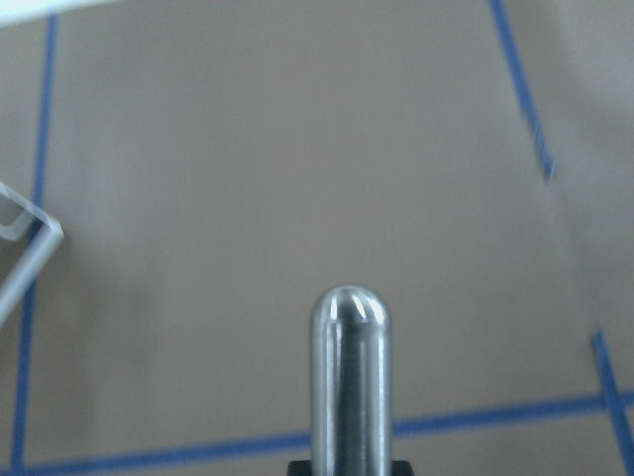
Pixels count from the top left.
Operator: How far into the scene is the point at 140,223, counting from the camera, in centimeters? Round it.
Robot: 38cm
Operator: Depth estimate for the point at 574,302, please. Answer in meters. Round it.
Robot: 0.31m
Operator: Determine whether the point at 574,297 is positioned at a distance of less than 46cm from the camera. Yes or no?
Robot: Yes
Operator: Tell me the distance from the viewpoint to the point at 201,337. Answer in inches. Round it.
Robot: 13in
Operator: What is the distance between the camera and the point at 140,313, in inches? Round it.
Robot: 14in
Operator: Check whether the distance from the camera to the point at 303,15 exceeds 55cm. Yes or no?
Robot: No
